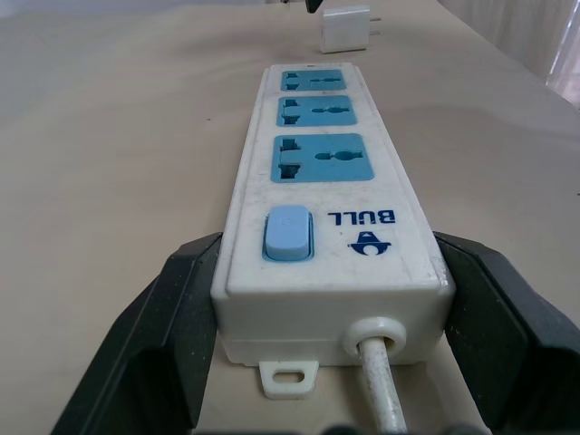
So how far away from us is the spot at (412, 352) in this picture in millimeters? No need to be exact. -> Approx. 93 mm
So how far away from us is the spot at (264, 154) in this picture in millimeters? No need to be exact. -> Approx. 128 mm
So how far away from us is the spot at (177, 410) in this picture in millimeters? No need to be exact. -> Approx. 67 mm
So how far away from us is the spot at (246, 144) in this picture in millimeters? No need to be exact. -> Approx. 136 mm
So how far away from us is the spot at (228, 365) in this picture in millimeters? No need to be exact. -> Approx. 103 mm
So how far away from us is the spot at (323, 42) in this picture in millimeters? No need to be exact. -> Approx. 330 mm
